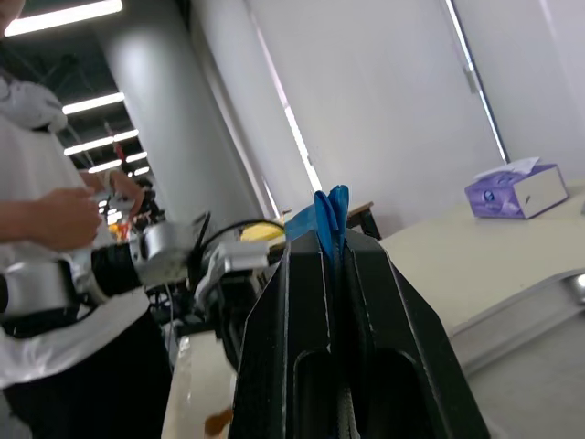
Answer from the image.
1. how far away is point (504, 82) from the camera in this shot
A. 47.9 centimeters B. 27.1 centimeters C. 84.8 centimeters D. 15.3 centimeters
C. 84.8 centimeters
2. Estimate the camera's range to point (507, 94).
A. 84.9 centimeters B. 55.1 centimeters
A. 84.9 centimeters
3. Give me the direct distance from point (493, 101) to point (507, 94).
A. 4.7 centimeters B. 8.8 centimeters
A. 4.7 centimeters
4. Report the point-to-point distance between point (221, 414) and point (576, 298).
A. 35.5 centimeters B. 65.7 centimeters C. 121.4 centimeters
A. 35.5 centimeters
5. Compute the depth difference, point (221, 414) minus point (576, 298).
A. 7.4 centimeters B. 14.3 centimeters
A. 7.4 centimeters
